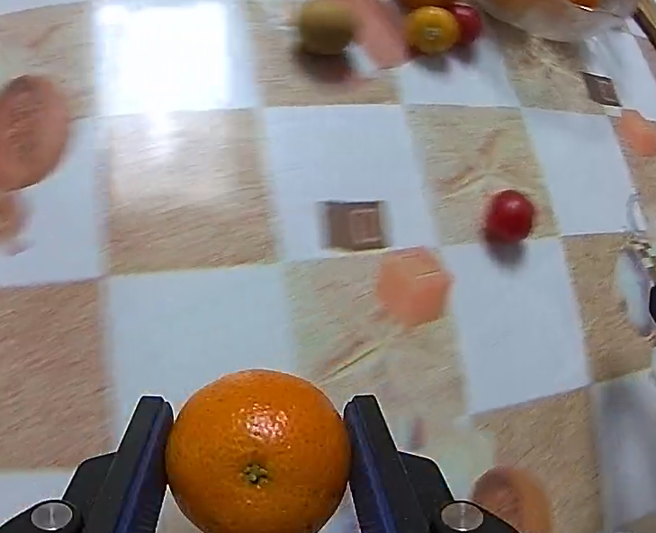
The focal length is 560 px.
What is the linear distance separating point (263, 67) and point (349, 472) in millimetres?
175

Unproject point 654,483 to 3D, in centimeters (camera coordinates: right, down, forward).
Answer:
(15.6, 9.9, 21.4)

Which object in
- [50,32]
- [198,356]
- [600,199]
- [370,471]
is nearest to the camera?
[370,471]

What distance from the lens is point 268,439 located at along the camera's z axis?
0.325ft

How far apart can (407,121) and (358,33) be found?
50 mm

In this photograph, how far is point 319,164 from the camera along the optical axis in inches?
8.55

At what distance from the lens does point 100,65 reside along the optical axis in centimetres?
20.7

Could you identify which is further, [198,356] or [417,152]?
[417,152]

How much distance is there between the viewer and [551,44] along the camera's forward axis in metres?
0.275

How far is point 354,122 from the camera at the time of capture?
8.93 inches

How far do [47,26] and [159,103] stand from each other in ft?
0.229

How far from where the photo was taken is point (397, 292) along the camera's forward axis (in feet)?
0.686

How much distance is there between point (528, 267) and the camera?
227 mm

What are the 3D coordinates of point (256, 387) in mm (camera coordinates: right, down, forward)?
(-14, 24, 105)

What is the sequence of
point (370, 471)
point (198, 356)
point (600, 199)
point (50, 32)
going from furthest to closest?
1. point (600, 199)
2. point (50, 32)
3. point (198, 356)
4. point (370, 471)

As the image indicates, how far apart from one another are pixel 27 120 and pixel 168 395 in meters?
0.123

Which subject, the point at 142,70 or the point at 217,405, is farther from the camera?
the point at 142,70

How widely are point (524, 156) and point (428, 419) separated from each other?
128 mm

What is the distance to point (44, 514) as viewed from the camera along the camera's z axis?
0.068 metres

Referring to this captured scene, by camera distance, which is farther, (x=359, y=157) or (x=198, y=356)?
(x=359, y=157)

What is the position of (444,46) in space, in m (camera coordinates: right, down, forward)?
(0.055, -0.100, 0.238)

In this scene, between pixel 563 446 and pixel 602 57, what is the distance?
0.221 metres

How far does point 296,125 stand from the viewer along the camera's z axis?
220mm
